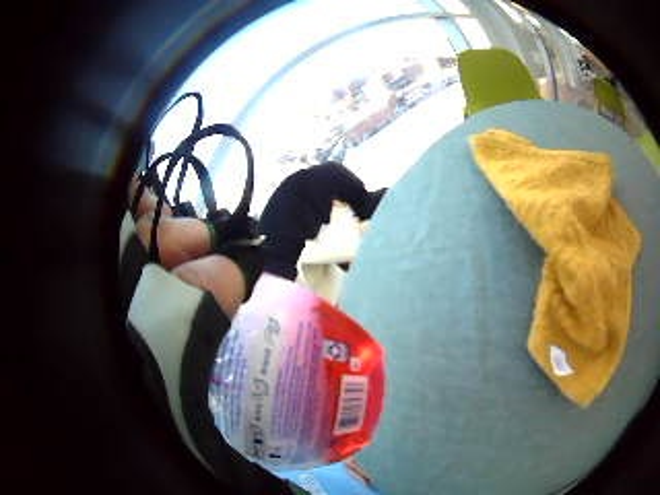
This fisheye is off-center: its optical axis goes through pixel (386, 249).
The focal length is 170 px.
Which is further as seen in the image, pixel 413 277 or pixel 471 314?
pixel 413 277

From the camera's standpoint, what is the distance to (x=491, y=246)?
0.151 m

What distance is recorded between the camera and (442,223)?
0.647 ft

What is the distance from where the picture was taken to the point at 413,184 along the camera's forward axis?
252 mm

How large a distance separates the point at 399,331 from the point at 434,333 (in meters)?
0.043

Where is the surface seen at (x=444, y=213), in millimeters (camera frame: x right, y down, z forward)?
(71, -45, 200)

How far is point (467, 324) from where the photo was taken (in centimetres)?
14.2

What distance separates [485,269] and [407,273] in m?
0.091

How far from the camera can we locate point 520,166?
5.30 inches

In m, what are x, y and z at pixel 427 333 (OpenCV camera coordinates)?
(0.043, 0.088, 0.162)

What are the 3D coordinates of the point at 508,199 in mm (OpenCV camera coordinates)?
(118, -49, 132)

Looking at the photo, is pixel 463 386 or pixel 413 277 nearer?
pixel 463 386

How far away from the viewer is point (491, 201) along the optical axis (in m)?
0.165

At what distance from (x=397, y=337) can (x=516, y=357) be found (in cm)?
13.2

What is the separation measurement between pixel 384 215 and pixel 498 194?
0.172 metres

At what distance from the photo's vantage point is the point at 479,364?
11.9cm

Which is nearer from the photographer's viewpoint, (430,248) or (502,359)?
(502,359)

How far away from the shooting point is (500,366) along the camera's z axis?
4.20 inches

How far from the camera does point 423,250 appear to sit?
0.201 metres

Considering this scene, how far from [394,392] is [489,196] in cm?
25.6

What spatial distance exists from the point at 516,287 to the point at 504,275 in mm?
18
